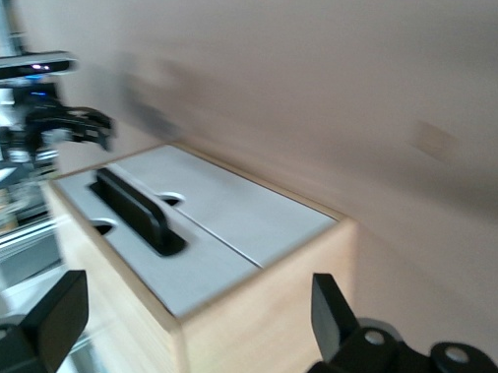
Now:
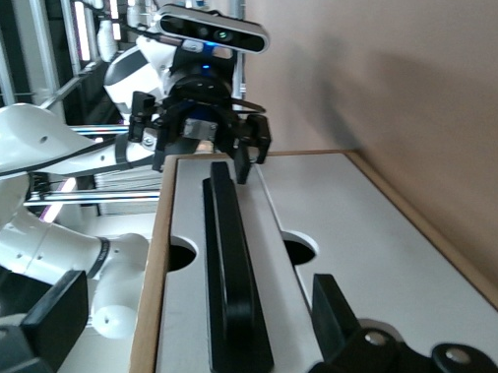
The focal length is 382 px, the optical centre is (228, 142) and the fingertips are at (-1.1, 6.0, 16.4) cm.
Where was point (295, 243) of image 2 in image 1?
[167, 200]
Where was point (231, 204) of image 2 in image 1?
[125, 184]
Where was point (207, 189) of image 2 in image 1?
[97, 188]
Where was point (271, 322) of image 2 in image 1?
[176, 230]
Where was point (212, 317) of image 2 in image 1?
[146, 239]
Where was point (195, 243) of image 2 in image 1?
[109, 219]
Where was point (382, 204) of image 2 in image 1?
[203, 164]
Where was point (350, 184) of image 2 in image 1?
[181, 159]
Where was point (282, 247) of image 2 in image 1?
[163, 202]
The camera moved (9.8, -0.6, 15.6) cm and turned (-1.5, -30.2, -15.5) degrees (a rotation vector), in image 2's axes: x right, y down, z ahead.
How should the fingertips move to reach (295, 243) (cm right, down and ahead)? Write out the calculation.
Match in image 1: (167, 200)
Lens distortion: small
With the camera's turn undone = (167, 200) rotated by (1.5, 30.2, 15.5) degrees = (360, 201)
Shift in x = 360 - 295 = 65 px
Pixels from centre = 360 - 228 = 132 px
Depth = (focal length * move right - pixels from centre * move ahead) / shift = (382 * 9.8 - 132 * 15.6) / 65 = (3743.6 - 2059.2) / 65 = 1684.4 / 65 = 25.9 cm
Right of the camera = (x - centre x) * depth / focal length = (295 - 228) * 25.9 / 382 = 4.5 cm
Down from the camera = (y - centre y) * depth / focal length = (243 - 142) * 25.9 / 382 = 6.8 cm
From the fingertips = (right, down, depth) - fingertips = (4.5, 6.8, 25.9) - (-1.1, 6.0, 16.4) = (5.6, 0.8, 9.5) cm
Between the fingers? no
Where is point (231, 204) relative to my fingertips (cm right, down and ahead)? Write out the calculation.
Match in image 1: (125, 184)
Lens distortion: small
With the camera's turn undone = (125, 184) rotated by (1.5, 30.2, 15.5) degrees = (322, 172)
Shift in x = 322 - 231 = 91 px
Pixels from centre = 322 - 228 = 94 px
Depth = (focal length * move right - pixels from centre * move ahead) / shift = (382 * 9.8 - 94 * 15.6) / 91 = (3743.6 - 1466.4) / 91 = 2277.2 / 91 = 25.0 cm
Right of the camera = (x - centre x) * depth / focal length = (231 - 228) * 25.0 / 382 = 0.2 cm
Down from the camera = (y - centre y) * depth / focal length = (204 - 142) * 25.0 / 382 = 4.1 cm
From the fingertips = (right, down, depth) - fingertips = (0.2, 4.1, 25.0) - (-1.1, 6.0, 16.4) = (1.3, -1.9, 8.6) cm
Between the fingers? no
